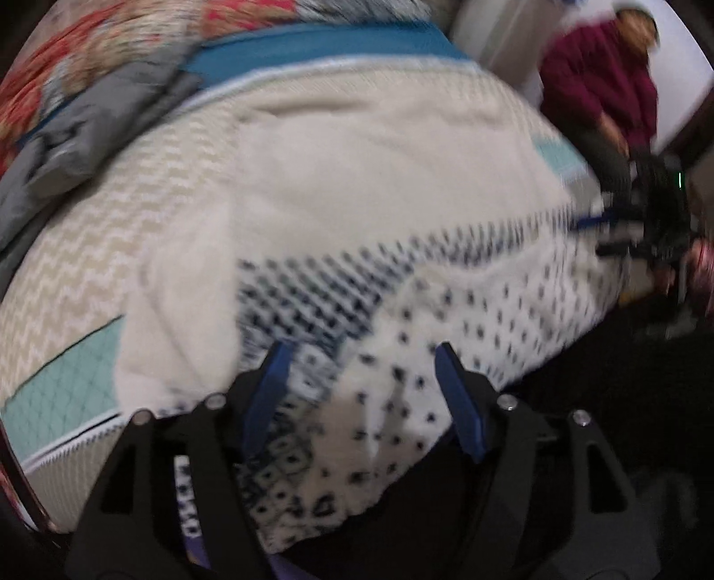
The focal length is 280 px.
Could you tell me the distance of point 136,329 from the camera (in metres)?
0.173

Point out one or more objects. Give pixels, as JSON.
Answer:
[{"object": "grey garment", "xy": [89, 134]}, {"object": "blue band", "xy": [313, 45]}, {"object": "bedspread", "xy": [76, 268]}, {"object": "red patterned quilt", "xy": [67, 58]}, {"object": "large cream sweater", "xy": [357, 188]}]

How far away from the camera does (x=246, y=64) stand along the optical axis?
370 millimetres

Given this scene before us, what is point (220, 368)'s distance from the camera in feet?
0.580

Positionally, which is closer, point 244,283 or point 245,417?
point 245,417

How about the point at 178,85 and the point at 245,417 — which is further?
the point at 178,85

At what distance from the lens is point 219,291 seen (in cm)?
19.9

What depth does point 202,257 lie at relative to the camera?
0.684ft

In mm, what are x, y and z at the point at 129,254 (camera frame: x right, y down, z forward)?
(-224, -30, 198)

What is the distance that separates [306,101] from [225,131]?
0.409ft

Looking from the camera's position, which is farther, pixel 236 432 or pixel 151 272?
pixel 151 272

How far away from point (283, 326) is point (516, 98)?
0.755 metres

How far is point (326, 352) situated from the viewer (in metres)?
0.193

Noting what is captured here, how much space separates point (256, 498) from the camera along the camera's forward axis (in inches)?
5.73

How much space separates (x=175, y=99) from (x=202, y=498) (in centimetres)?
47.7

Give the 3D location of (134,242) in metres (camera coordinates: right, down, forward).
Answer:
(-0.223, -0.043, 0.203)

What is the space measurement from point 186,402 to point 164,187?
0.226 metres

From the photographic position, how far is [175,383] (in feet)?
0.542
